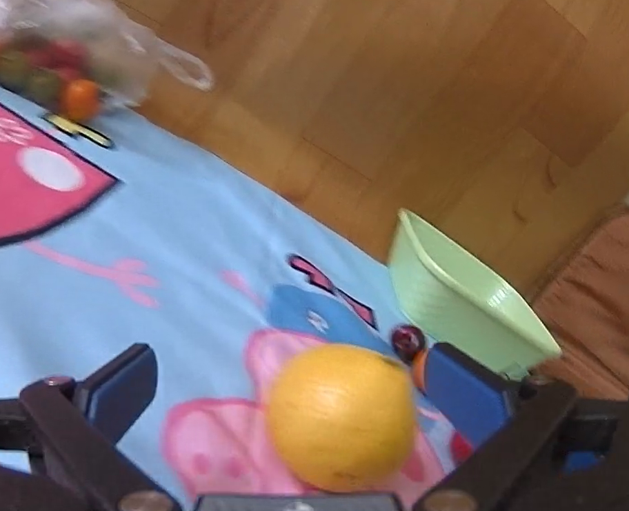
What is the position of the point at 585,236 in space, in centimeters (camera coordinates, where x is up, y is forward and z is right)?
(1.9, 55.1, 32.2)

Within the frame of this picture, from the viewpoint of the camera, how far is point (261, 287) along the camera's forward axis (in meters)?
0.29

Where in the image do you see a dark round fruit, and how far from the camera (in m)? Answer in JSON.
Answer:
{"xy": [405, 338], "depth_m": 0.338}

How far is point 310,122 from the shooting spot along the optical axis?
1.592ft

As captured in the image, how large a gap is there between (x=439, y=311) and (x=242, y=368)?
205mm

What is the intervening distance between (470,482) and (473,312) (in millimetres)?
324

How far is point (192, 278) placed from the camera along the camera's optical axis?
0.845ft

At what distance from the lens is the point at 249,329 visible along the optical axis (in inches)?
9.90

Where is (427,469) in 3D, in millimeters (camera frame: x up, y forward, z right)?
(-110, 243, 58)

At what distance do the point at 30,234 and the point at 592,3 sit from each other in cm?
52.0

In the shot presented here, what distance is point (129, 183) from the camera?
29.5 centimetres

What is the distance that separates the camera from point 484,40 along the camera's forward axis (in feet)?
1.44

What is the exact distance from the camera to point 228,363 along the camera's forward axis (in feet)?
0.72

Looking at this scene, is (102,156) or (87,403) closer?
(87,403)

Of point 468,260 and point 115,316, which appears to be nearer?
point 115,316

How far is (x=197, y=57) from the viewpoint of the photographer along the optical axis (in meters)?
0.45

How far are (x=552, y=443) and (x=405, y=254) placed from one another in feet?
1.14

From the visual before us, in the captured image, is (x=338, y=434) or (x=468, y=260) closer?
(x=338, y=434)
